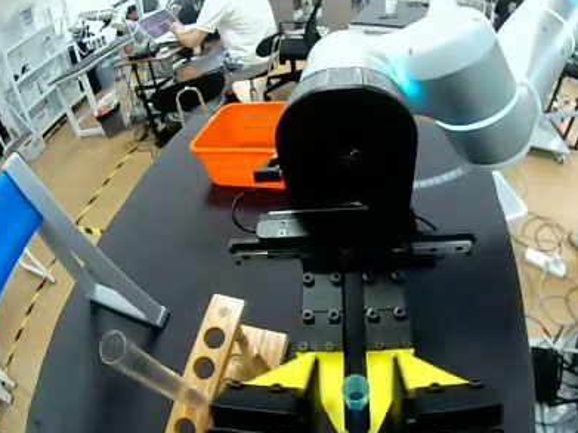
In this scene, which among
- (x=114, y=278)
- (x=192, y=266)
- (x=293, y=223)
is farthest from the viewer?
(x=192, y=266)

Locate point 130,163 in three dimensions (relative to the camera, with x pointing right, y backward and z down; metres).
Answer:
(-1.225, -2.167, -0.413)

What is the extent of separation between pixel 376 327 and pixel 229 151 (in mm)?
386

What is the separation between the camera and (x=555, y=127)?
175.3 cm

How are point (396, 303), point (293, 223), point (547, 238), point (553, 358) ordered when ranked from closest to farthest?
point (396, 303) → point (293, 223) → point (553, 358) → point (547, 238)

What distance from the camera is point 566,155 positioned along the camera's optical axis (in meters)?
1.634

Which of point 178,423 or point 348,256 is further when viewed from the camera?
point 178,423

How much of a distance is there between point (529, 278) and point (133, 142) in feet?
9.439

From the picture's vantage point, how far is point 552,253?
1.134 m

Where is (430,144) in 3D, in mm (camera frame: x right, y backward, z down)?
(275, -565, -149)

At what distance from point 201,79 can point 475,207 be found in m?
1.073

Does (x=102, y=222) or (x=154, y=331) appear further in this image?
(x=102, y=222)

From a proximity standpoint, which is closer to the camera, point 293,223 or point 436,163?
point 293,223

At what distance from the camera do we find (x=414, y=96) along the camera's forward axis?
25.1 centimetres

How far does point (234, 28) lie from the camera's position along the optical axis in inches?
62.40

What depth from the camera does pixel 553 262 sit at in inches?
42.27

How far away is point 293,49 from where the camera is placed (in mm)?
2071

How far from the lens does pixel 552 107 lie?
2081 mm

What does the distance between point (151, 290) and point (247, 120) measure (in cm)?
34.8

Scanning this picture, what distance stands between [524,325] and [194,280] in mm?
446

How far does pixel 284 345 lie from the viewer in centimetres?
32.8

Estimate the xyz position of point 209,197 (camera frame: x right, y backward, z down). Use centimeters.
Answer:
(-14.0, -53.6, -3.4)

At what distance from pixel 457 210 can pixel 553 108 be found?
291.2cm
